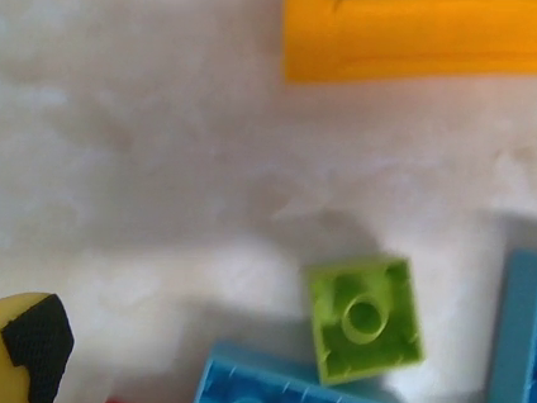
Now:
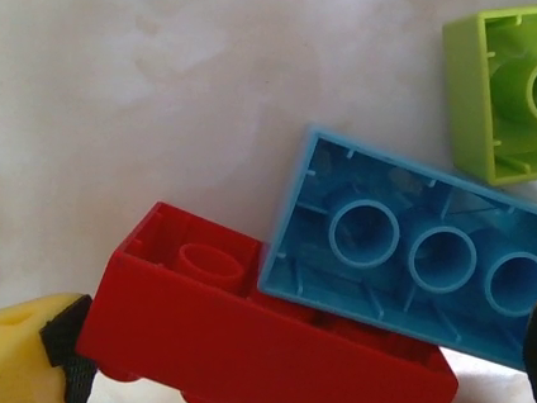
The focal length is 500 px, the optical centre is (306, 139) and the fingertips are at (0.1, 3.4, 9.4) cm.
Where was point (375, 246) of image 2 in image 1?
out of view
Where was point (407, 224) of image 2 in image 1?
out of view
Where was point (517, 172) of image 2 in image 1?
[341, 373]
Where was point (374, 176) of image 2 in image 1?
[249, 386]
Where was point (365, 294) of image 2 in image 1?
out of view
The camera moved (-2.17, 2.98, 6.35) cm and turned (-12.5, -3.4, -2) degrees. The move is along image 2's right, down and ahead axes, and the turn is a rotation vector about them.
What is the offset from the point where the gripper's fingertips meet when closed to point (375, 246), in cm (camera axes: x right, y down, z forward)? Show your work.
In image 1: out of view, so can't triangulate
Depth by eye ≈ 9.6 cm
Right of the camera = (x - centre x) * depth / focal length = (375 - 306) * 9.6 / 500 = 1.3 cm
Down from the camera = (y - centre y) * depth / focal length = (246 - 139) * 9.6 / 500 = 2.1 cm
From the fingertips = (right, down, depth) - fingertips = (1.3, 2.1, 9.6) - (0.1, 3.4, 9.4) = (1.2, -1.3, 0.2) cm
Between the fingers? maybe
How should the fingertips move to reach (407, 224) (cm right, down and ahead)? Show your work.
In image 1: out of view, so can't triangulate
Depth by eye ≈ 9.8 cm
Right of the camera = (x - centre x) * depth / focal length = (407 - 306) * 9.8 / 500 = 2.0 cm
Down from the camera = (y - centre y) * depth / focal length = (224 - 139) * 9.8 / 500 = 1.7 cm
From the fingertips = (right, down, depth) - fingertips = (2.0, 1.7, 9.8) - (0.1, 3.4, 9.4) = (1.9, -1.7, 0.4) cm
Between the fingers? maybe
